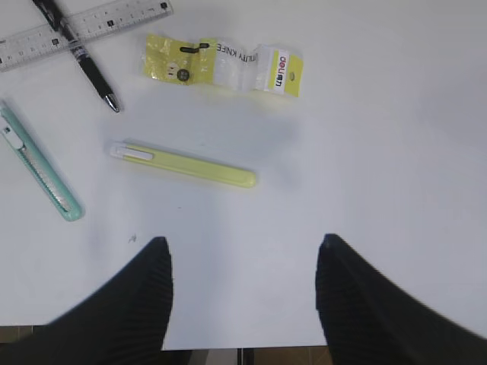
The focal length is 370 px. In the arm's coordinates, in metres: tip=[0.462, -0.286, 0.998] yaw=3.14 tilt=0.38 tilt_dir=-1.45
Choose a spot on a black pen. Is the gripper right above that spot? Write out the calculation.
Black pen: at (58, 22)
Where the gripper would land: (248, 185)
Error right in the image ≈ -0.167 m
Error up in the image ≈ 0.145 m
Image right, in the arm's axes = (cos(yaw), sin(yaw)) = (cos(3.14), sin(3.14)) = (-1.000, 0.002)
Image up, in the arm's axes = (-sin(yaw), cos(yaw)) = (-0.002, -1.000)
Move = error right * image right + error up * image up = -0.167 * (-1.000, 0.002) + 0.145 * (-0.002, -1.000) = (0.167, -0.145) m
Target = tip + move = (0.462, -0.286) + (0.167, -0.145) = (0.629, -0.431) m
Distance to move = sqrt(0.167^2 + (-0.145)^2) = 0.221 m
Lined up (within 0.02 m)? 0.221 >= 0.02, so no
